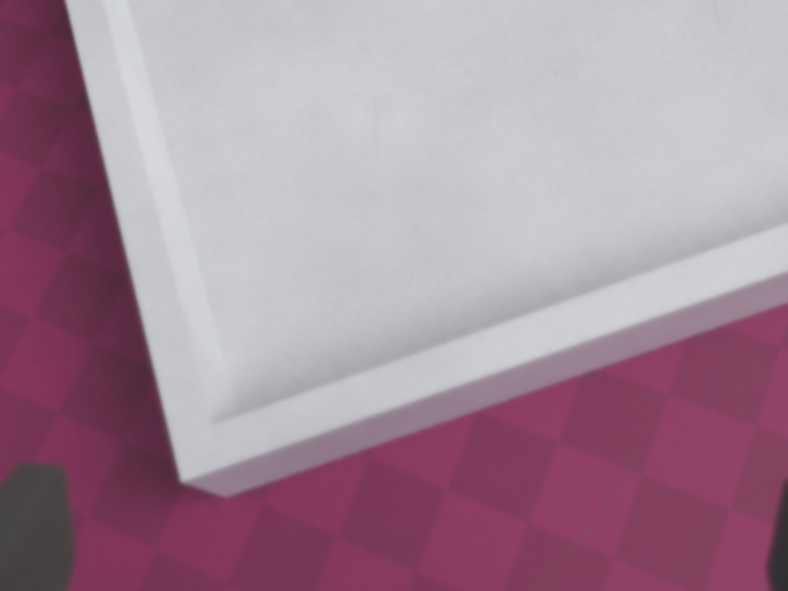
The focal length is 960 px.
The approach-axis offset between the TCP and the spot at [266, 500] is 5.7 cm.
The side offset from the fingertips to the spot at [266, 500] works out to 2.1 cm left.
